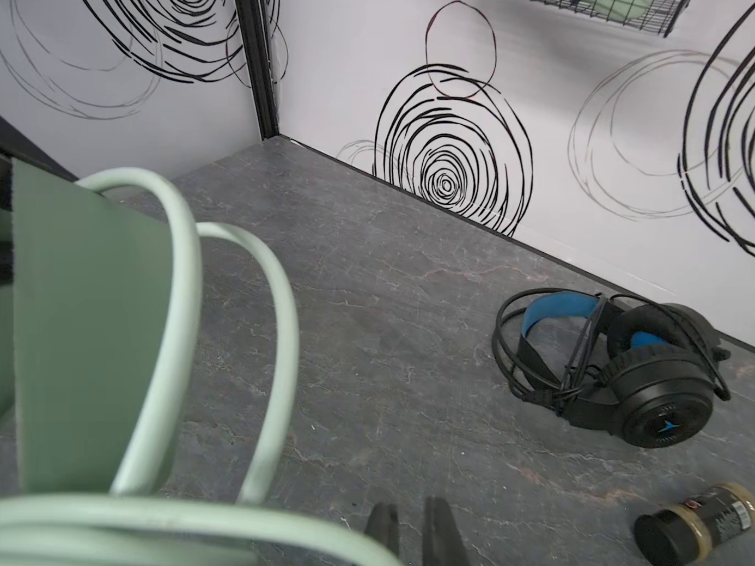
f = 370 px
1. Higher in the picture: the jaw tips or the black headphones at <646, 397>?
the black headphones at <646, 397>
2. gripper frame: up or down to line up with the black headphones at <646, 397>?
down
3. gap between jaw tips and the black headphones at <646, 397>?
31.5 centimeters
